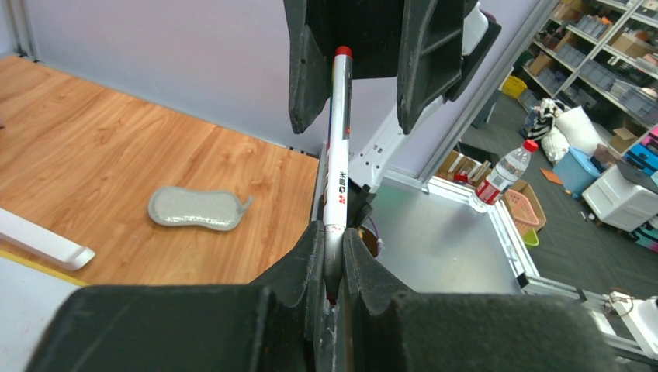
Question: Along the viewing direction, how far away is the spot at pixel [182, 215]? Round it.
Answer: 22in

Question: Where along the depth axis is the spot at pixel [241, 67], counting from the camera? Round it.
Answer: 31in

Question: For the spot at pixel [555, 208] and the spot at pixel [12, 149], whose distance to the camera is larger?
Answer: the spot at pixel [555, 208]

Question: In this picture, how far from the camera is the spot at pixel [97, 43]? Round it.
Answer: 30in

